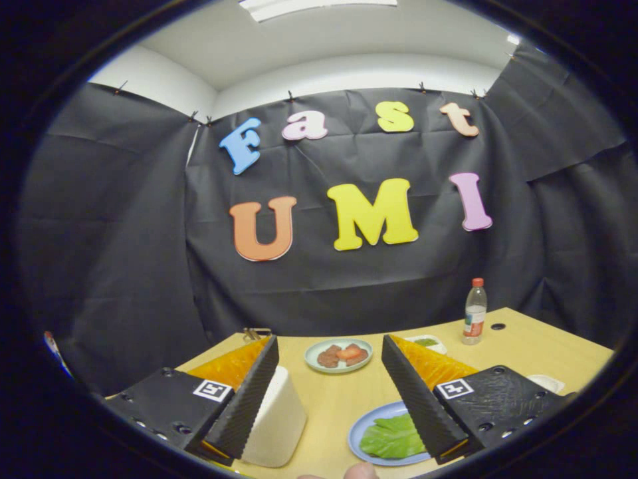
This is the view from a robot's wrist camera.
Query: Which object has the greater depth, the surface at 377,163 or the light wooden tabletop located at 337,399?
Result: the surface at 377,163
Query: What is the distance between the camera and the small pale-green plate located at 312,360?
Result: 21.5 in
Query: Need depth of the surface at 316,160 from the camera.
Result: 36.7 in
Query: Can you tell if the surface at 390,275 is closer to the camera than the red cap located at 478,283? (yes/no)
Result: no
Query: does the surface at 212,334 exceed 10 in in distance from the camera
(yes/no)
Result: yes
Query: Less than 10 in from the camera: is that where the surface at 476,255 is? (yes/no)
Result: no
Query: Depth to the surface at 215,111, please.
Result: 43.0 in
